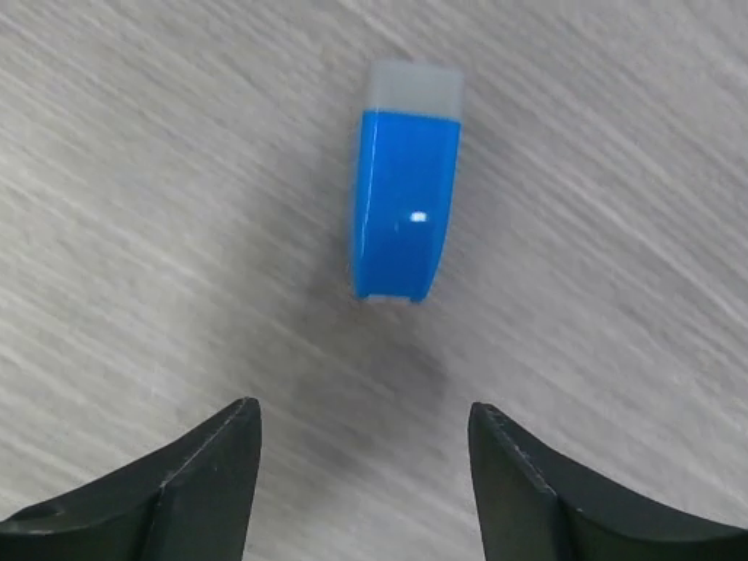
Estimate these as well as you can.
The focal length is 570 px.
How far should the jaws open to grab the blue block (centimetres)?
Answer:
2.2cm
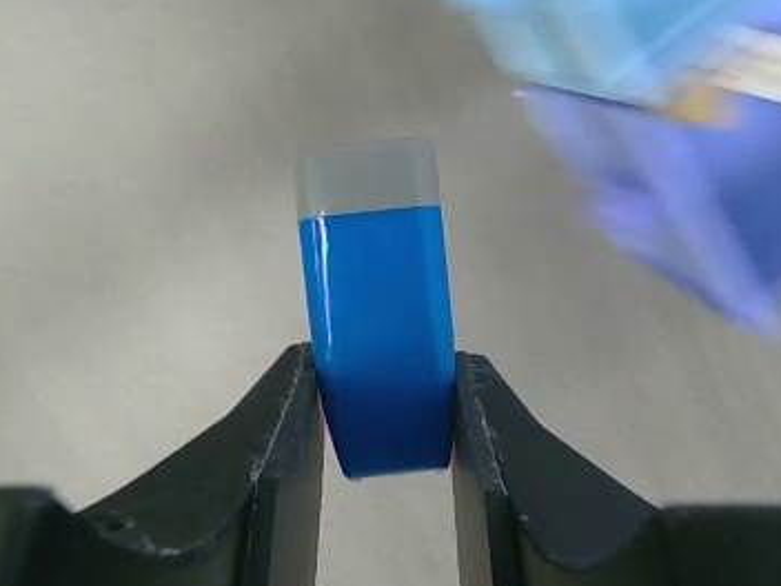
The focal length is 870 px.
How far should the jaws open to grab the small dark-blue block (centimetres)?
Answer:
2.1cm
